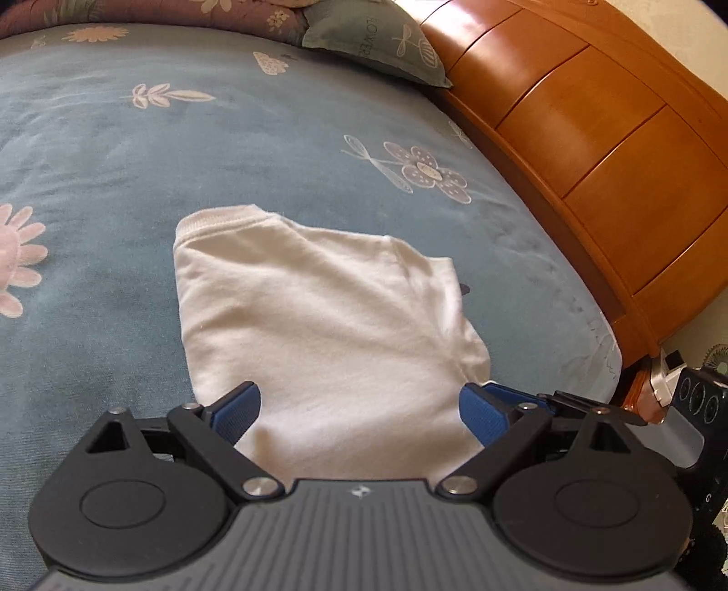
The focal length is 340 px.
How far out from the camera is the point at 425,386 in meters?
0.216

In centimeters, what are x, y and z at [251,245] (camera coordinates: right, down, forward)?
(-7.1, -4.0, 21.3)

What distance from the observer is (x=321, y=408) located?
173 mm

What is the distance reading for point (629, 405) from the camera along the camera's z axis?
0.399 metres

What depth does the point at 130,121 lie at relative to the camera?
0.262m

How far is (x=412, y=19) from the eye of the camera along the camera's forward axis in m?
0.725

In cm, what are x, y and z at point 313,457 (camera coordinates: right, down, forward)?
(-2.3, 7.4, 15.6)

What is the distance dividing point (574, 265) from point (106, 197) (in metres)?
0.777

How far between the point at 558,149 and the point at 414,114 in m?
0.343

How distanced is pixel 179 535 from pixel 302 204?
0.969 feet

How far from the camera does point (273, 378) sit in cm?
17.1

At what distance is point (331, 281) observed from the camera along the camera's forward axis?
9.09 inches

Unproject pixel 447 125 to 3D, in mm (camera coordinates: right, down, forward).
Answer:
(222, -465, 759)

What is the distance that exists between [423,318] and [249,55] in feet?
1.981

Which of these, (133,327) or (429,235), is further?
(429,235)

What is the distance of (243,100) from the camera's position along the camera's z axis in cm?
37.8

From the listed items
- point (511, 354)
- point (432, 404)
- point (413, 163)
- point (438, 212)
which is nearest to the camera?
point (432, 404)

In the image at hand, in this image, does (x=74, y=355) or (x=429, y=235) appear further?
(x=429, y=235)

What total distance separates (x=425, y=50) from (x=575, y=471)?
102.2 centimetres

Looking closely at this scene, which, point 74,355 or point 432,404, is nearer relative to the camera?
point 74,355

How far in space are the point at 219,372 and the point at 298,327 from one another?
0.184 ft

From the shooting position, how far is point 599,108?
526 mm

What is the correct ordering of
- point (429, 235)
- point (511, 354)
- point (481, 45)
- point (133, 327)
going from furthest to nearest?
point (481, 45)
point (429, 235)
point (511, 354)
point (133, 327)
